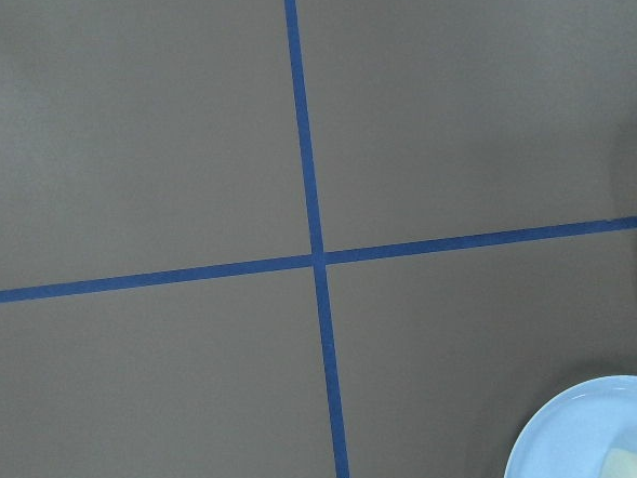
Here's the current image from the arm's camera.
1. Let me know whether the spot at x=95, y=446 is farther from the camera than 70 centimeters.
No.
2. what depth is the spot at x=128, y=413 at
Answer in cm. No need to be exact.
39
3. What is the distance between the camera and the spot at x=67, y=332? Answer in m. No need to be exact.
0.40
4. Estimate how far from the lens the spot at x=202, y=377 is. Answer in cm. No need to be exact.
39
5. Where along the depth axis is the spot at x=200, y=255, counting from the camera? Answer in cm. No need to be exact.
41
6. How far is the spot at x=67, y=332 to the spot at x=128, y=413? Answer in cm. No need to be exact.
8
